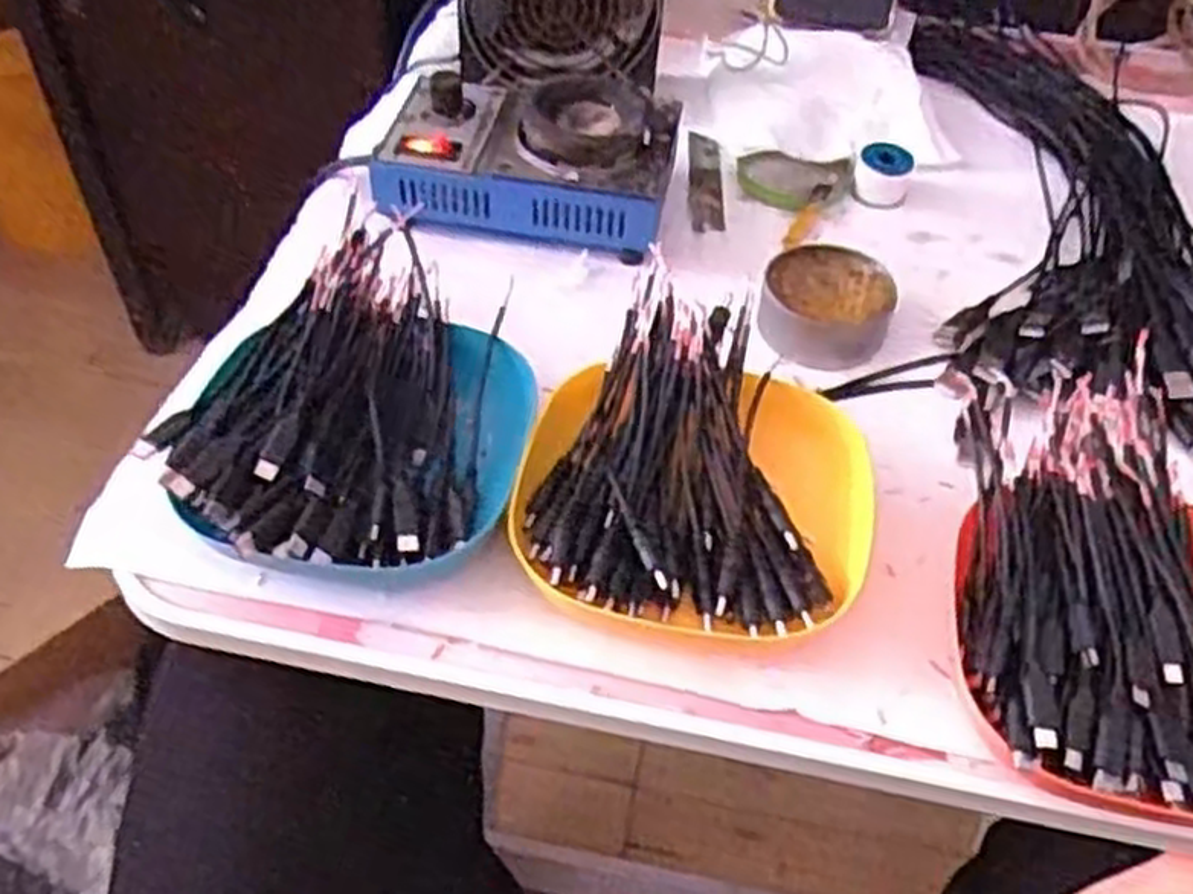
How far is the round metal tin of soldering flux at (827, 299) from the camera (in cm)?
54.7
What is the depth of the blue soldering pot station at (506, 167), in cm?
58.7
